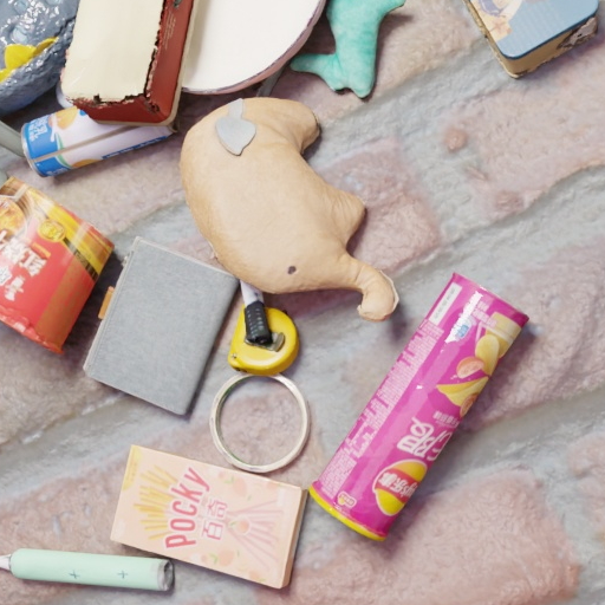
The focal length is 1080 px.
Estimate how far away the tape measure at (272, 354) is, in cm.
91.0
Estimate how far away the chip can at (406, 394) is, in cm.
85.2
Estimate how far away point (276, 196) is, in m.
0.851
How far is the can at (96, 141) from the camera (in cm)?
97.4
